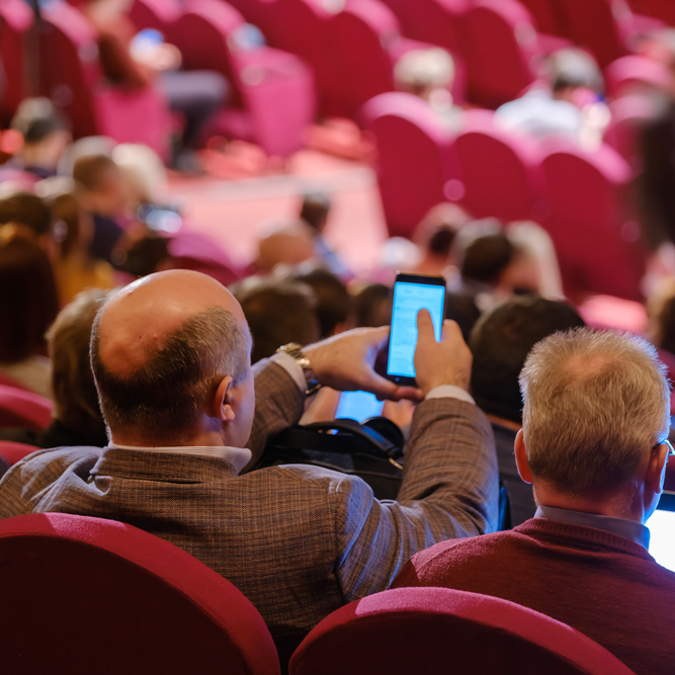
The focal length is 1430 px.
camera proximity the point at (605, 352) vs the smartphone @ (408, 322): point at (605, 352)
the black bag @ (344, 450) depth from viewpoint (metres): 2.08
the man holding smartphone @ (231, 424) distance from viewpoint (metres): 1.89
range to the point at (85, 560) (metres): 1.65
depth reading for the point at (309, 539) (metres): 1.79
viewer distance to the point at (387, 540) (metres): 1.82
